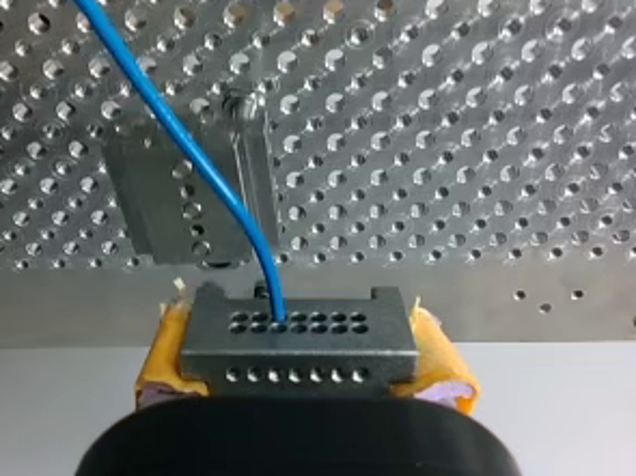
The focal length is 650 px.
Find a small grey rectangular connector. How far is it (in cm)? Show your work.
Position in the image: (339, 352)
Opposite edges: (186, 339), (415, 344)
Span in the image = √((415 - 186)² + (344 - 339)²) = 229 px
True span ≈ 4.3 cm
Distance from the camera = focal length × true span / span in the image = 650 × 4.3 / 229 = 12.2 cm
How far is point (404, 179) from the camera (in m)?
0.308
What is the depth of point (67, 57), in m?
0.275
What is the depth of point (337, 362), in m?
0.120
